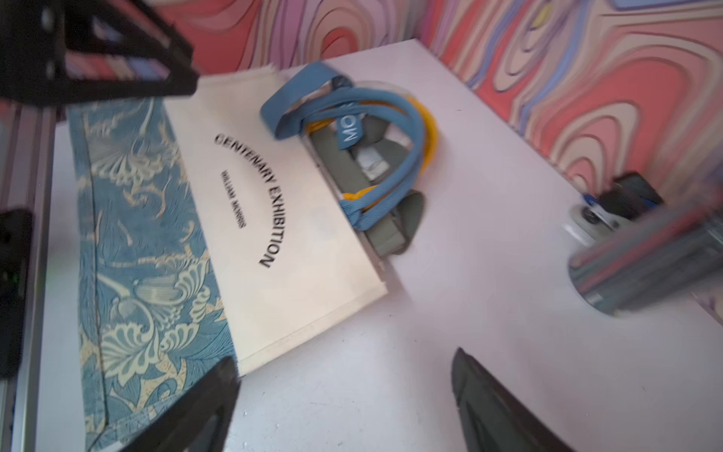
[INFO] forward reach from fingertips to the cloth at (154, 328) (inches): 3.6
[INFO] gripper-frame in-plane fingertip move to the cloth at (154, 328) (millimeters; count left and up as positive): [168, -82]
